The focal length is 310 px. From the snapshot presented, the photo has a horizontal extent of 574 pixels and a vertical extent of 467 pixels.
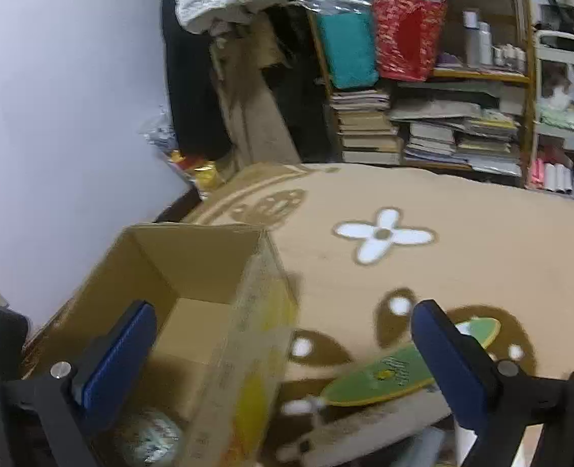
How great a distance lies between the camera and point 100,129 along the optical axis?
92.7 cm

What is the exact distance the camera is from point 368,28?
72.7cm

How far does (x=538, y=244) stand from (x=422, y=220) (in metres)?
0.14

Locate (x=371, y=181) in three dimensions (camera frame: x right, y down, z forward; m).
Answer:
(0.120, -0.073, 0.429)

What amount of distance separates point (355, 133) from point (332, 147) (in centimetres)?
13.0

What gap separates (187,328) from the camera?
0.966 ft

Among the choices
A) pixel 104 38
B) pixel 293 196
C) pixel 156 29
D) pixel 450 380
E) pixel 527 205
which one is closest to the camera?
pixel 450 380

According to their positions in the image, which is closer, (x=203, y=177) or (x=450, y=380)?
(x=450, y=380)

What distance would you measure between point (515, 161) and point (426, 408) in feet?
3.32

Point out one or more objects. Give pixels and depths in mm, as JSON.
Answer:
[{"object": "green board", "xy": [395, 371], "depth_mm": 204}]

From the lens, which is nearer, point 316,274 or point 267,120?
point 316,274

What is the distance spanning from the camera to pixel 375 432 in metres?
0.16

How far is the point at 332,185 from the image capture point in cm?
44.3

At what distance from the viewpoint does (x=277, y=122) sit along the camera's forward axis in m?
1.03

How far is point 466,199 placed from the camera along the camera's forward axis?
34.6 centimetres

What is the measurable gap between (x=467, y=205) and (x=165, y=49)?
1002 millimetres

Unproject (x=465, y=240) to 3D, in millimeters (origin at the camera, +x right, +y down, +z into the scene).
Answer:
(190, 10, 295)

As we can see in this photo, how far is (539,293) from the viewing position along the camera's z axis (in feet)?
0.72
